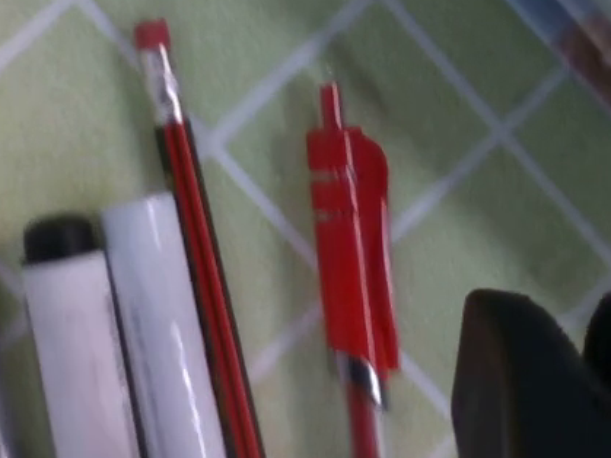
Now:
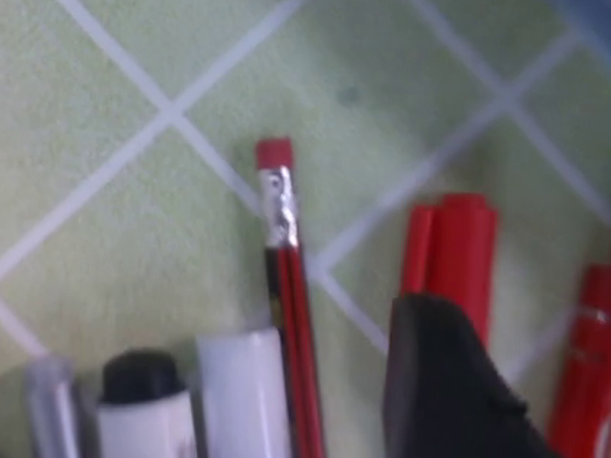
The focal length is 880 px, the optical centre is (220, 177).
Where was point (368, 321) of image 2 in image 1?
[258, 192]
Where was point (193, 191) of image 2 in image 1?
[96, 66]
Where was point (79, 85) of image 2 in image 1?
out of view
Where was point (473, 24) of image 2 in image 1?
out of view
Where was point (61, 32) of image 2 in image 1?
out of view
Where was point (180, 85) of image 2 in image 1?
out of view
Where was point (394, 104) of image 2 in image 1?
out of view
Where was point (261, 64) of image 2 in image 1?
out of view
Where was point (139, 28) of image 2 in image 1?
out of view
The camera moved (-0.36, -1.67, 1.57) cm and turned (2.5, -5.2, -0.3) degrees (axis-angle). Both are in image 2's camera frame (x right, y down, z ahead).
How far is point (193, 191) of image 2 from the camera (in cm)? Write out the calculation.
In image 1: (96, 66)
Lens distortion: small
Corrected for the turn = (96, 66) rotated by (-2.5, 5.2, 0.3) degrees = (178, 105)
Shift in y = 105 - 191 = -86 px
Pixels from centre = 105 - 177 = -72 px
Depth = (focal length * move down - pixels from centre * move ahead) / shift = (880 * (-1.67) - (-72) * 1.57) / (-86) = (-1469.6 - (-113.04)) / (-86) = -1356.56 / (-86) = 15.8 cm
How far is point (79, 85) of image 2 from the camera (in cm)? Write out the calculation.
In image 1: out of view, so can't triangulate
Depth by eye: about 15.7 cm
